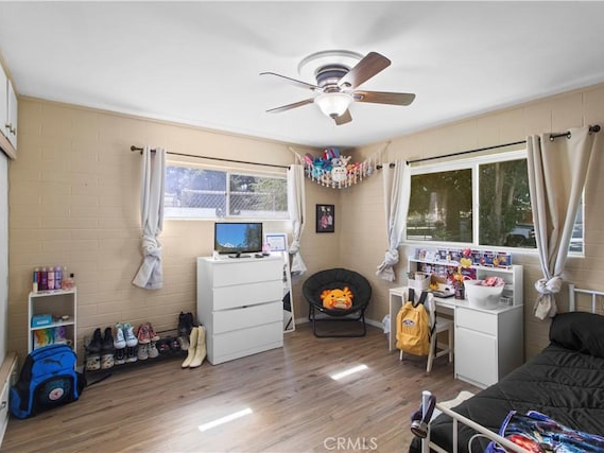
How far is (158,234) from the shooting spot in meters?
3.54

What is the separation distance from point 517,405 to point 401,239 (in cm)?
259

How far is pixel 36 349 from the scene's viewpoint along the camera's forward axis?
8.92ft

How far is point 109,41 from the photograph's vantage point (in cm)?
208

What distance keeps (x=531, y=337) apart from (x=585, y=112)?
2028 millimetres

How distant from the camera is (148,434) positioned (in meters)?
2.29

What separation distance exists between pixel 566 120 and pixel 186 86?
3247 mm

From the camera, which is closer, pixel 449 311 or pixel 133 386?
pixel 133 386

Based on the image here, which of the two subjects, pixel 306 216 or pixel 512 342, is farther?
pixel 306 216

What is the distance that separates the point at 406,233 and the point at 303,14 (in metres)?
3.13

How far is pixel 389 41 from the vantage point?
6.66 feet

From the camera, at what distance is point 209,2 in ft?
5.58

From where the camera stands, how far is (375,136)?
426cm

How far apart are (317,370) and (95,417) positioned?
185 centimetres

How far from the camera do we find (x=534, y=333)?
300cm

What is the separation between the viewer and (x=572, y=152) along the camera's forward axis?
2.69 metres

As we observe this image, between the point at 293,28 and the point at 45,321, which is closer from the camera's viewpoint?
the point at 293,28

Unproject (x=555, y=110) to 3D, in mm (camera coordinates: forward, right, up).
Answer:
(2852, 2243, 1022)

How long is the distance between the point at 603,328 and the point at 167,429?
324 cm

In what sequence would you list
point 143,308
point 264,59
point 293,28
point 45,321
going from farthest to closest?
point 143,308, point 45,321, point 264,59, point 293,28

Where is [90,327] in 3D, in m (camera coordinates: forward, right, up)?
(3.27, -2.07, -0.99)

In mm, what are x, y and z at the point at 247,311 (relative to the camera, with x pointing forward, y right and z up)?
(3606, -588, -929)

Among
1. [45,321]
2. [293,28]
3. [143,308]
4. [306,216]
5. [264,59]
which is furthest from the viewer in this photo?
[306,216]
